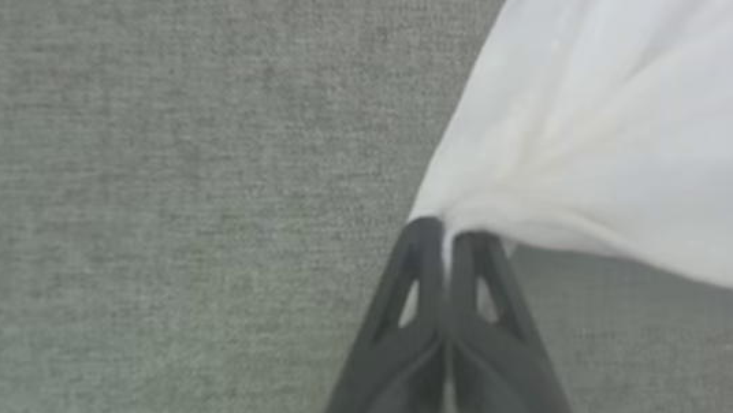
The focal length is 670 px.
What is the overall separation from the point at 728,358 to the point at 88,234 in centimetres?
12.6

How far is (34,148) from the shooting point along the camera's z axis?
137 millimetres

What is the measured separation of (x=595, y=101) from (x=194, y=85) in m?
0.079

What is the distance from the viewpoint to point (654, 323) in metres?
0.127

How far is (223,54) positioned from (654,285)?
0.320 feet

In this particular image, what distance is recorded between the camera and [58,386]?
13.1 cm

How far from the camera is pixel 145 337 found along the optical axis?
0.131m

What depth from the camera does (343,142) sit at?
0.132 m

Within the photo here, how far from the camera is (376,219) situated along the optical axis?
0.425 feet

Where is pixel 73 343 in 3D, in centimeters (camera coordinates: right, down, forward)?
(-5.2, 2.5, 13.2)

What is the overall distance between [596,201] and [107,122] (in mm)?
95

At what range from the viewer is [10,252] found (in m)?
0.135

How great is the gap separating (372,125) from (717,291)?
0.078 metres

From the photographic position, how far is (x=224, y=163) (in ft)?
0.438

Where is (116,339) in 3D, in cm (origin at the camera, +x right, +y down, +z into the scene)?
(-4.5, 2.4, 13.1)

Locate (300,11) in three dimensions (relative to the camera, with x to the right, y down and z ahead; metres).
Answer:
(-0.013, -0.039, 0.137)

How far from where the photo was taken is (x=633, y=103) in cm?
12.9

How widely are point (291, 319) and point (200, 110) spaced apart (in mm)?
44
